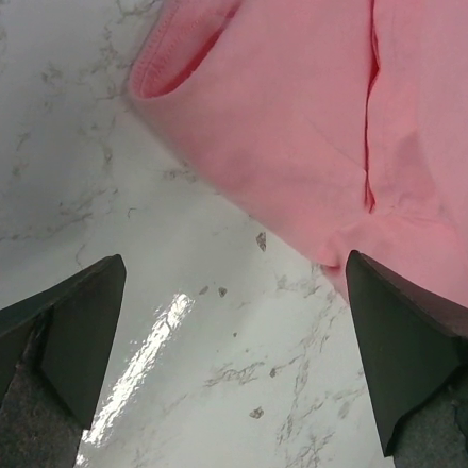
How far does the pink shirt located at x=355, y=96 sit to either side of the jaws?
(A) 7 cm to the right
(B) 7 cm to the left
(A)
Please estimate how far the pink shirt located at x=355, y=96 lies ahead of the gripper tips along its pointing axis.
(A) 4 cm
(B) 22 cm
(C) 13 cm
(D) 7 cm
(C)
